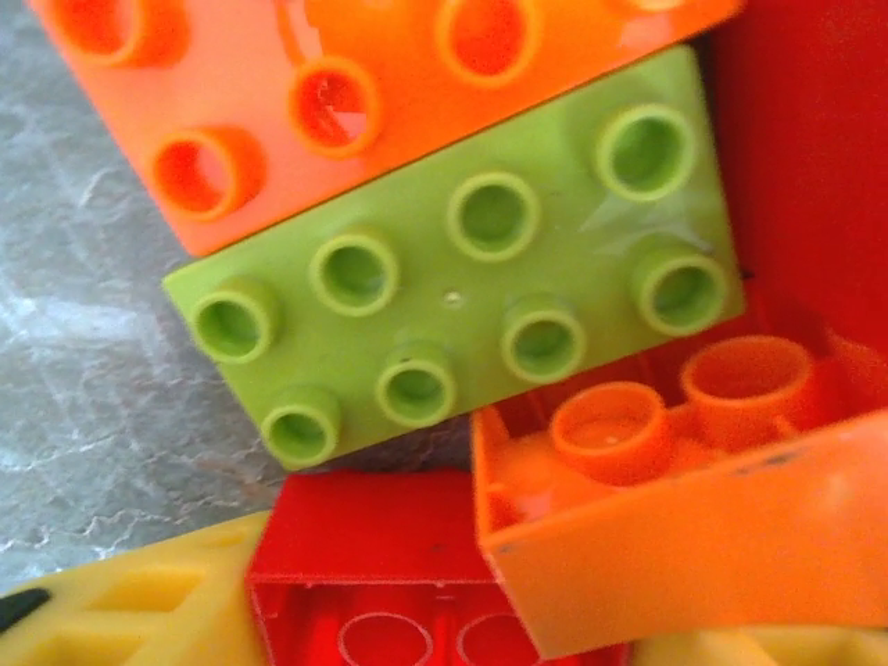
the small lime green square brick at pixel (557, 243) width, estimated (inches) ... 1.2
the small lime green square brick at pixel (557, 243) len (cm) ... 6.1
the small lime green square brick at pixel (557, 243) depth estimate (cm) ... 6.0
